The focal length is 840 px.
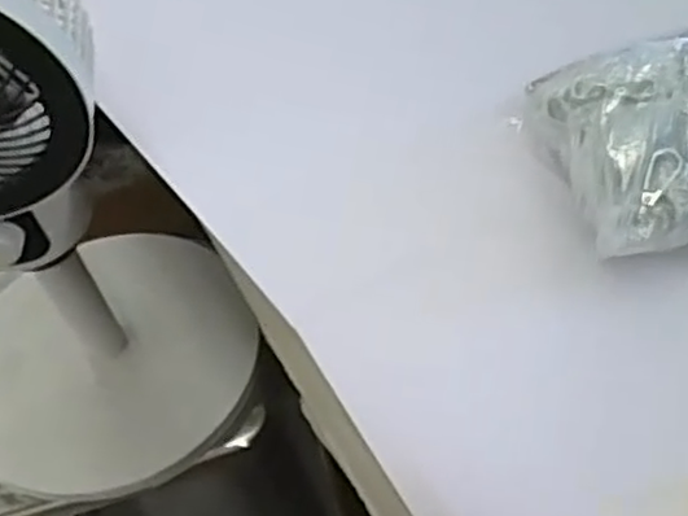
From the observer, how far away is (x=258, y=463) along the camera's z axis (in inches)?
31.49

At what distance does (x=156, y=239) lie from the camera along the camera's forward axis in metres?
0.869

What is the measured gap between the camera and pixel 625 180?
432mm

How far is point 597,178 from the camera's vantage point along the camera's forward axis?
452 millimetres

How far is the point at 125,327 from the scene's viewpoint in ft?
2.690

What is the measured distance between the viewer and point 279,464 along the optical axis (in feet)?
2.597

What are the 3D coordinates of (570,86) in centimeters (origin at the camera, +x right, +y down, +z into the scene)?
(13.9, -10.5, 49.7)

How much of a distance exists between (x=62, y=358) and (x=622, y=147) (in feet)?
1.873

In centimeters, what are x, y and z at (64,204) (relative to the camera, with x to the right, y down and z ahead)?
(-19.7, -3.9, 62.4)

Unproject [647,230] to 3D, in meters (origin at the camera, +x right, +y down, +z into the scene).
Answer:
(0.163, -0.015, 0.432)

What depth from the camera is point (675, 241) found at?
1.438ft

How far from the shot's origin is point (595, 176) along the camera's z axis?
1.498ft

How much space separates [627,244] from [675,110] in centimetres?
8.0

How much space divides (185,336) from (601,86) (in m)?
0.482

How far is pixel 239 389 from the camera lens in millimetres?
794

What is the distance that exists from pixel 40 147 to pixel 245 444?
382mm
